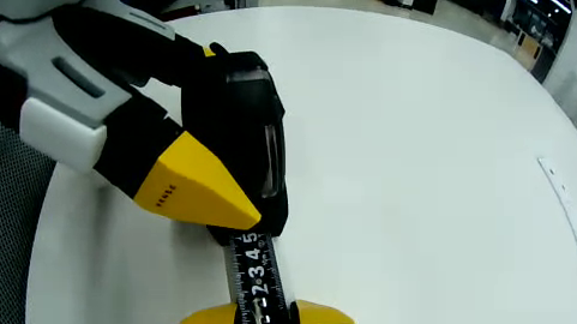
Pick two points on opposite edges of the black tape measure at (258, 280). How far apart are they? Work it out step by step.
Actual size ≈ 2.2 cm
Edge pixels: (234, 286), (279, 276)
Size in pixels = √((279 − 234)² + (286 − 276)²) = 46 px
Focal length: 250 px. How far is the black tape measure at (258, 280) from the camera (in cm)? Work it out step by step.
Depth = focal length × actual size ÷ size in pixels = 250 × 2.2 ÷ 46 = 12.0 cm
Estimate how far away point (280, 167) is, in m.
0.113
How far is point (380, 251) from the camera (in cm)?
14.2
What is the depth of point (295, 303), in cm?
10.5
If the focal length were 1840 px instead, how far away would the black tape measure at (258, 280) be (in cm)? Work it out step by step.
Depth = focal length × actual size ÷ size in pixels = 1840 × 2.2 ÷ 46 = 88.0 cm
